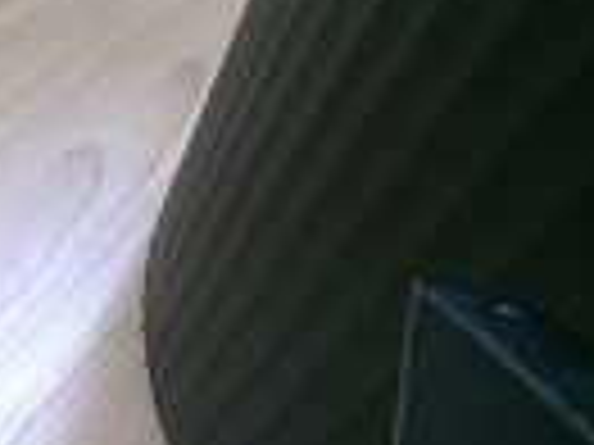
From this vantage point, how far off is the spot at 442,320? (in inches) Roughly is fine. 4 in from the camera.
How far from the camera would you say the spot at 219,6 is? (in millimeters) It's about 307 mm away.
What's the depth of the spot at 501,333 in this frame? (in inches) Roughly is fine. It's roughly 4 in from the lens.
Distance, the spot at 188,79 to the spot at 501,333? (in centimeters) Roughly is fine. About 20 cm.
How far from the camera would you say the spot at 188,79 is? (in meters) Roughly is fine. Roughly 0.28 m from the viewpoint.
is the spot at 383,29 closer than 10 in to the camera yes
